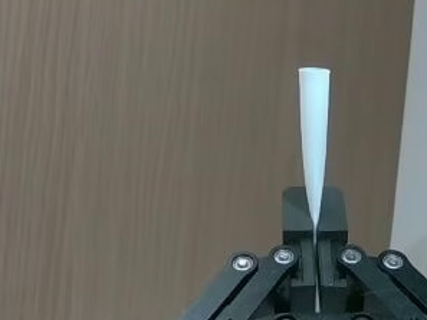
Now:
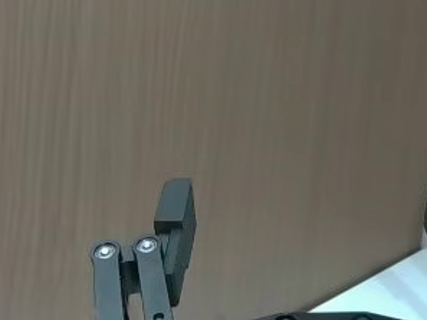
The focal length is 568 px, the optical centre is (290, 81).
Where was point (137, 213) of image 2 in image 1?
out of view
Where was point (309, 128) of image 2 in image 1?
[275, 230]
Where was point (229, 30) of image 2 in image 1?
[202, 155]
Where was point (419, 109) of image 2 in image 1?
[375, 198]
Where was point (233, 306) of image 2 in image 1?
out of view
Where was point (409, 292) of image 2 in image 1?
out of view
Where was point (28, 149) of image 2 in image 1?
[26, 285]
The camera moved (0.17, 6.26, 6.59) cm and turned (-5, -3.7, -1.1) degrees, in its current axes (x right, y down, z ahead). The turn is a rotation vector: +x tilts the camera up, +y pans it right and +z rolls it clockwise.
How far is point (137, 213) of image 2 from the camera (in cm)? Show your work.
Match in image 1: out of view, so can't triangulate
Estimated depth ≈ 42.5 cm
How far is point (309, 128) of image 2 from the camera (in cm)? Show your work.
Match in image 1: (275, 230)
Lens distortion: small
Corrected for the turn = (275, 230) rotated by (5, 3.7, 1.1) degrees = (309, 178)
Disparity in y = 178 - 128 = 50 px
Pixels from centre = 178 - 81 = 97 px
Depth = (focal length · move down - pixels from centre · move ahead) / disparity = (568 · 6.26 - 97 · 6.59) / 50 = (3555.68 - 639.23) / 50 = 2916.45 / 50 = 58.3 cm
